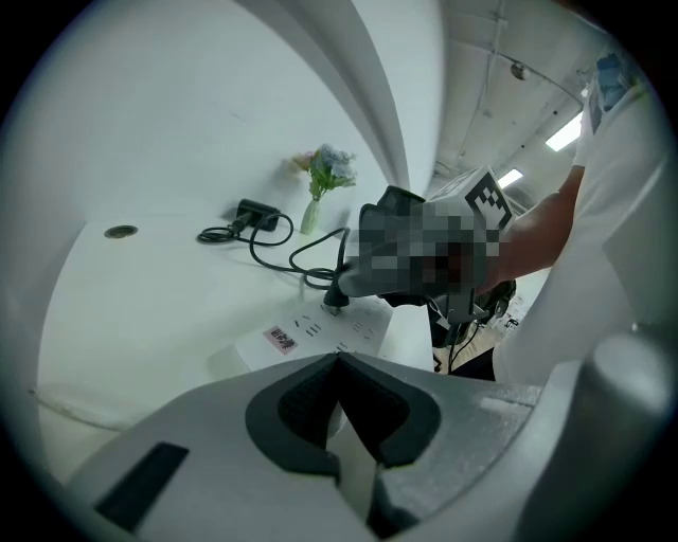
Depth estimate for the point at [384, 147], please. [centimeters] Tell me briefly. The z-distance from the camera to the point at [384, 147] is 108.9 centimeters.
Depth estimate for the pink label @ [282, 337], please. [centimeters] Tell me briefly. The z-distance from the camera to the pink label @ [282, 337] is 12.2 centimeters.
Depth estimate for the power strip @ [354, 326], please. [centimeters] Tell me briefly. The z-distance from the camera to the power strip @ [354, 326] is 17.2 centimeters.
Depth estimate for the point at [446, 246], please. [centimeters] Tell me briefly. The z-distance from the camera to the point at [446, 246] is 12.1 centimeters.
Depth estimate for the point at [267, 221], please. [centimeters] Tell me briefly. The z-distance from the camera to the point at [267, 221] is 43.0 centimeters.
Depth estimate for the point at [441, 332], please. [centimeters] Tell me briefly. The z-distance from the camera to the point at [441, 332] is 100.9 centimeters.
